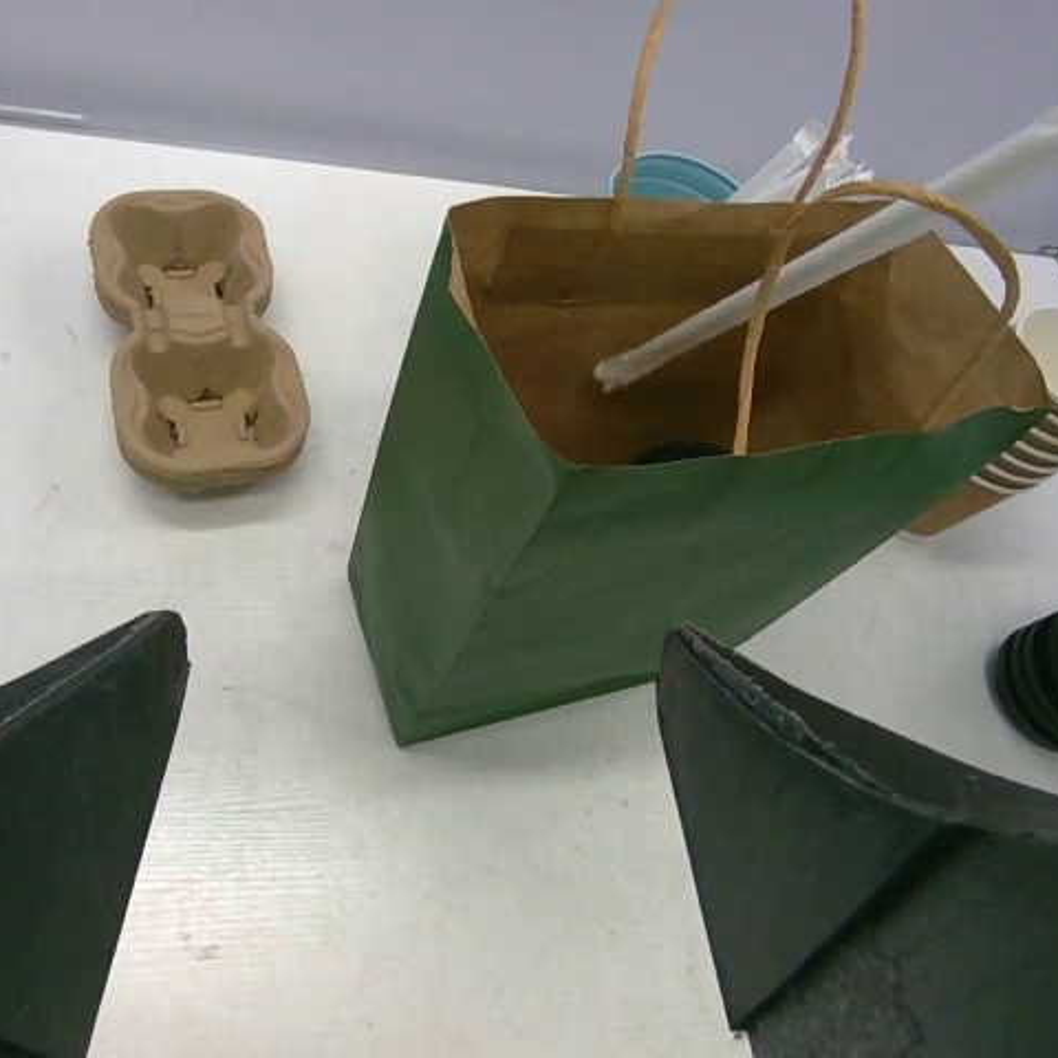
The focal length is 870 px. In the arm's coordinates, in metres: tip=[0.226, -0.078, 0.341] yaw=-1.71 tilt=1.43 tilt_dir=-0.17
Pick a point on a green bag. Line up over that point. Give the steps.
Green bag: pixel (523, 567)
Where the gripper would land: (281, 903)
Offset right in the image: about 0.057 m
Offset up in the image: about 0.082 m
Image right, in the arm's axes = (cos(yaw), sin(yaw)) = (cos(-1.71), sin(-1.71)) = (-0.139, -0.990)
Image up, in the arm's axes = (-sin(yaw), cos(yaw)) = (0.990, -0.139)
Move = offset right * image right + offset up * image up = 0.057 * (-0.139, -0.990) + 0.082 * (0.990, -0.139) = (0.073, -0.068) m
Goal = tip + move = (0.226, -0.078) + (0.073, -0.068) = (0.299, -0.146) m
Distance to move = sqrt(0.073^2 + (-0.068)^2) = 0.100 m
Lined up before moving (within 0.02 m)? 0.100 >= 0.02, so no
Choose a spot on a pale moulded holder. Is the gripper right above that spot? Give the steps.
Pale moulded holder: pixel (203, 380)
Where the gripper would land: (281, 903)
Offset right in the image: about -0.082 m
Offset up in the image: about 0.286 m
Image right, in the arm's axes = (cos(yaw), sin(yaw)) = (cos(-1.71), sin(-1.71)) = (-0.139, -0.990)
Image up, in the arm's axes = (-sin(yaw), cos(yaw)) = (0.990, -0.139)
Move = offset right * image right + offset up * image up = -0.082 * (-0.139, -0.990) + 0.286 * (0.990, -0.139) = (0.295, 0.041) m
Goal = tip + move = (0.226, -0.078) + (0.295, 0.041) = (0.521, -0.037) m
Distance to move = sqrt(0.295^2 + 0.041^2) = 0.298 m
Lined up (within 0.02 m)? 0.298 >= 0.02, so no
